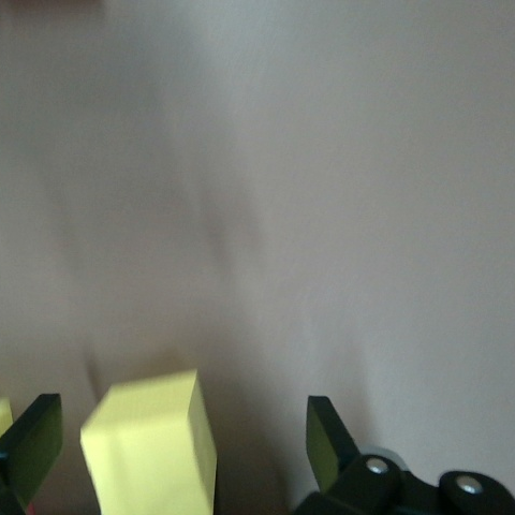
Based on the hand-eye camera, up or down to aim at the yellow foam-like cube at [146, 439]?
down
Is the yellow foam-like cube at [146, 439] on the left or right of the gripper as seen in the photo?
left
